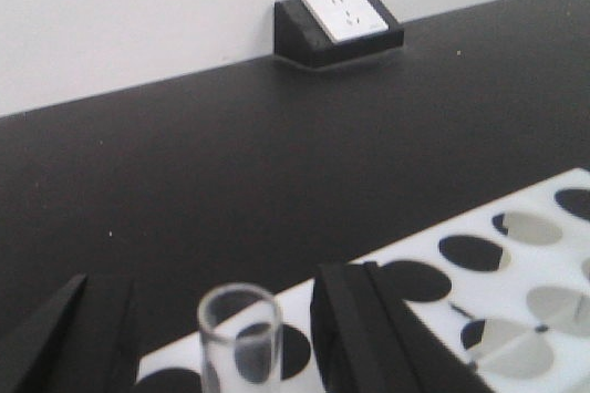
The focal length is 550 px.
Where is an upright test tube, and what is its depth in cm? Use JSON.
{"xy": [238, 374], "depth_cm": 9.9}
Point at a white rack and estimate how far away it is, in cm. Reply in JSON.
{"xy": [518, 272], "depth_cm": 18.3}
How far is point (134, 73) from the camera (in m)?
0.638
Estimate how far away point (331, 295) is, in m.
0.103
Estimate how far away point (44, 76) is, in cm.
58.9
